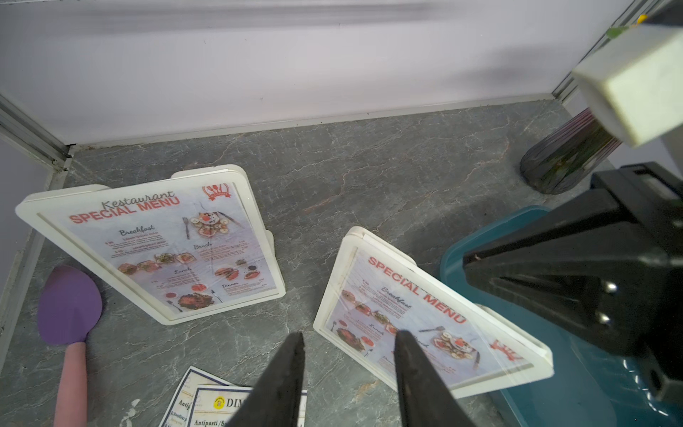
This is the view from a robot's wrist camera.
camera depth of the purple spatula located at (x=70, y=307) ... 0.330 m
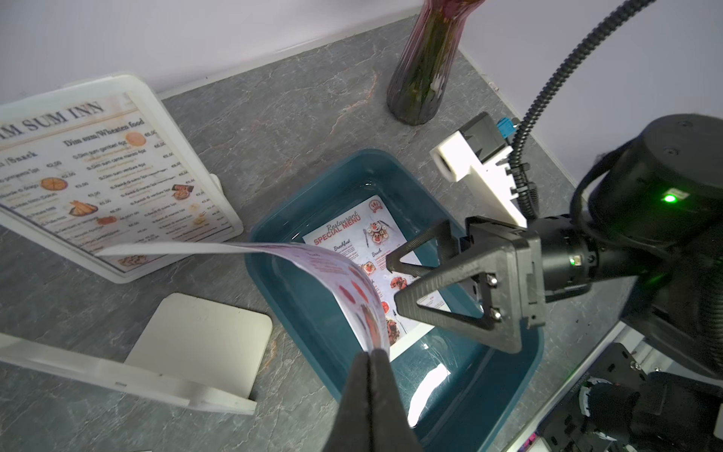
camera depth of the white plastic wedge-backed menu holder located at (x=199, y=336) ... 0.330 m
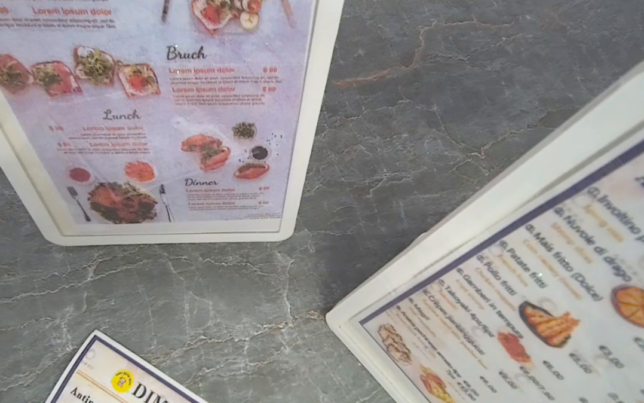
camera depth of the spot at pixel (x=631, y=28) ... 0.462 m
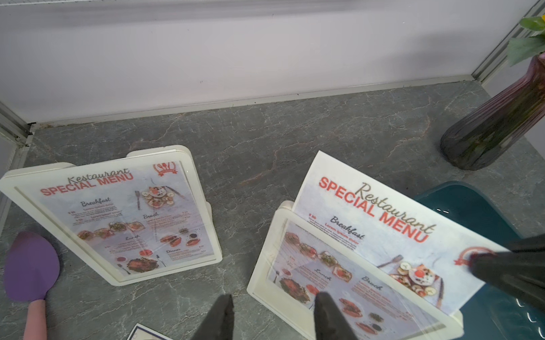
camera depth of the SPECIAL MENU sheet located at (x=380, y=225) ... 0.164 m
